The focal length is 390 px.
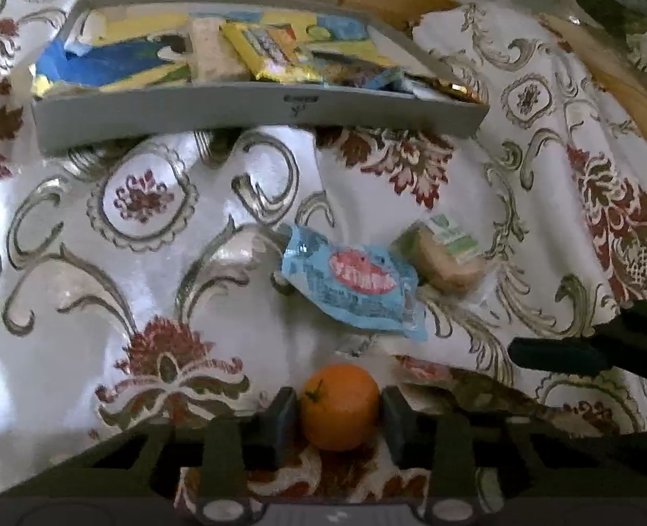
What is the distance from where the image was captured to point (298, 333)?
193 millimetres

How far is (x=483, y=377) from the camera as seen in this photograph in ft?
0.584

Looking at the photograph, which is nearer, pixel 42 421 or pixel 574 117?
pixel 42 421

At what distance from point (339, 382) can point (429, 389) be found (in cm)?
5.8

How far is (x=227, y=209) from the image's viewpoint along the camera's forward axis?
19.9 cm

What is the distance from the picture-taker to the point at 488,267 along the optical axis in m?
0.263

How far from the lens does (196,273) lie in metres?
0.183

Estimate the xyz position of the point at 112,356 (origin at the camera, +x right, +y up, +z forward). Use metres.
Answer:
(-0.092, -0.038, 0.149)

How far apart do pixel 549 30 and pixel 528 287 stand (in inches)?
14.18

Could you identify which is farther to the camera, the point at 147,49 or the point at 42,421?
the point at 147,49

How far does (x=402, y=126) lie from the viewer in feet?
0.960

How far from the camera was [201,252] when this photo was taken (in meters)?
0.186

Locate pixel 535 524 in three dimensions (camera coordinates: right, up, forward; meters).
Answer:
(0.034, -0.041, 0.046)

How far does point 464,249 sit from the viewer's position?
0.236 meters

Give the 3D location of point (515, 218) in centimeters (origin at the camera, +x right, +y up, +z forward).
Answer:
(16.1, 4.0, 30.1)

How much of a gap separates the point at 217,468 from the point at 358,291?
14.5 centimetres

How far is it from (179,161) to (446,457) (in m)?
0.218

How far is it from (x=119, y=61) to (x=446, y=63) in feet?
1.101

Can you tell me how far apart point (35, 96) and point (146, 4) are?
25.8 cm

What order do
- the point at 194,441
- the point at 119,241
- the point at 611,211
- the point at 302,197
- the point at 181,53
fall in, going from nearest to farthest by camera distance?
1. the point at 194,441
2. the point at 119,241
3. the point at 302,197
4. the point at 611,211
5. the point at 181,53

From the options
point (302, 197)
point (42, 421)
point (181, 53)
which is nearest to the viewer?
point (42, 421)

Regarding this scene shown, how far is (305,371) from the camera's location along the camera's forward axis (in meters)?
0.180

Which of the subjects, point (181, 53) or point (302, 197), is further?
point (181, 53)
